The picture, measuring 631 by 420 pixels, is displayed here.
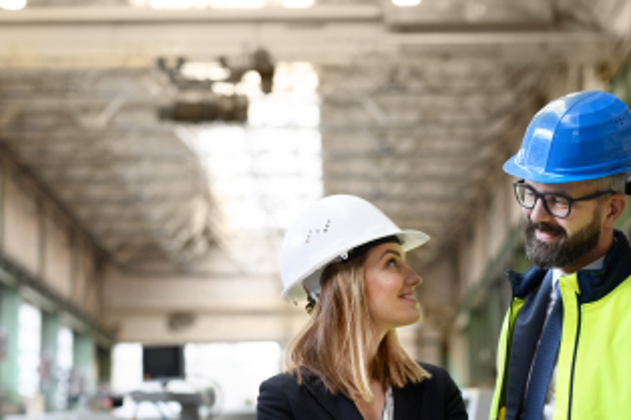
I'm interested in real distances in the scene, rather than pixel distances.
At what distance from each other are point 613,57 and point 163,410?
9.03 meters

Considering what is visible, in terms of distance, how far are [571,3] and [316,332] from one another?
52.4 feet

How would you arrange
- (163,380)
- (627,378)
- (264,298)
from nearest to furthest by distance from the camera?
(627,378) < (163,380) < (264,298)

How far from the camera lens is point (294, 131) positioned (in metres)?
23.1

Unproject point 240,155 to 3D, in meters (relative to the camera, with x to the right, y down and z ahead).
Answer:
(-1.46, -1.05, 24.37)

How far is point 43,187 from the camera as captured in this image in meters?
28.2

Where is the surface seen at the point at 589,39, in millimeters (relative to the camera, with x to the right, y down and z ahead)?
(3289, -2046, 15177)

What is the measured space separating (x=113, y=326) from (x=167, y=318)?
149 centimetres

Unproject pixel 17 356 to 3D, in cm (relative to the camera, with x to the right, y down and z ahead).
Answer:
(-631, 310, 2646)

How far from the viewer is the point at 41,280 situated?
2795 cm

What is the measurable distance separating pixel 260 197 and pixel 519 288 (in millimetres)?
24399

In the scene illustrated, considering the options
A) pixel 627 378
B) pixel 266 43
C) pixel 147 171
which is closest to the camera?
pixel 627 378

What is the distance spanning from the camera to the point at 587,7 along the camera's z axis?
696 inches

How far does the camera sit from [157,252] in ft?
111

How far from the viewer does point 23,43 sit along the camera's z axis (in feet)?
48.4

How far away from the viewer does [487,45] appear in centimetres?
1528

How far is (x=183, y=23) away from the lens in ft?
48.3

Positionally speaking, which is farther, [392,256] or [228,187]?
[228,187]

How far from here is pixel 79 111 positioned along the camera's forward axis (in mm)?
22237

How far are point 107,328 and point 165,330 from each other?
159 centimetres

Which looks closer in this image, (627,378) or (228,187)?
(627,378)

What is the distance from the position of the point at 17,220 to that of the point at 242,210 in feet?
17.5
